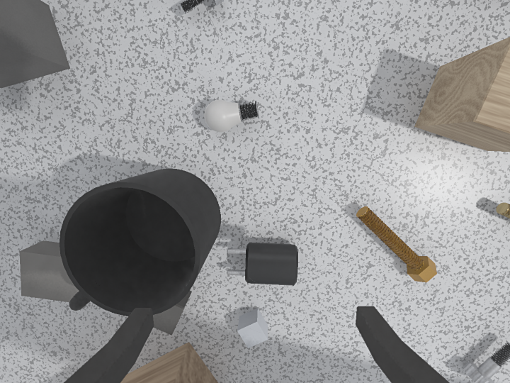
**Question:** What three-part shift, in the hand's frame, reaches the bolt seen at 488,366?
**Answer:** right: 202 mm, down: 106 mm, forward: 72 mm

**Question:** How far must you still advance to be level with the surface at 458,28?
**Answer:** 100 mm

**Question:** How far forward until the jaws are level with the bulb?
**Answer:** 83 mm

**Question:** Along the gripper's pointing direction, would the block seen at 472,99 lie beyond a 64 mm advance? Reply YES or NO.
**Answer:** NO

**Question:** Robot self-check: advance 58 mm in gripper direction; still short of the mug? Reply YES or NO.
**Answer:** YES

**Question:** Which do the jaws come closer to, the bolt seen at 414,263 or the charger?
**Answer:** the charger

